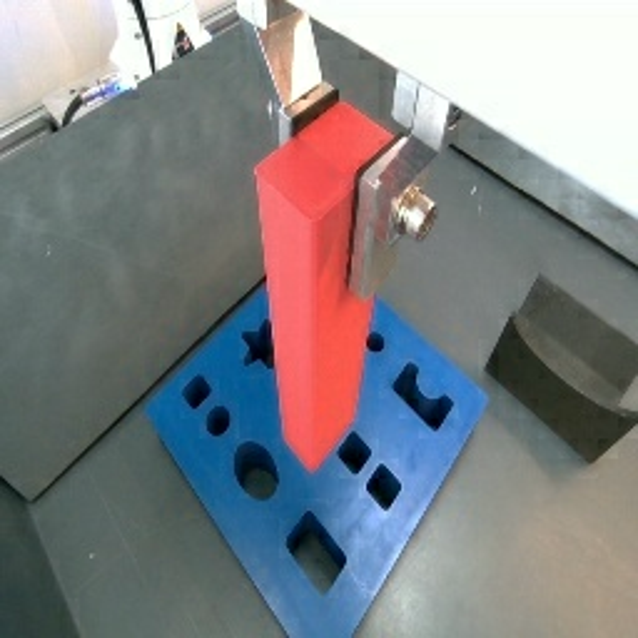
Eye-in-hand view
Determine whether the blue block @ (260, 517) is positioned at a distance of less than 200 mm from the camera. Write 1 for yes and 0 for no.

0

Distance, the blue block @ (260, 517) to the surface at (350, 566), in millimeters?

77 mm

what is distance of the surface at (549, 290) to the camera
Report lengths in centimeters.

43.5 cm

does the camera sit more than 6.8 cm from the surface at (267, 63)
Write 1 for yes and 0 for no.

1

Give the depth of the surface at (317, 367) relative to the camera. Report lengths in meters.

0.163 m

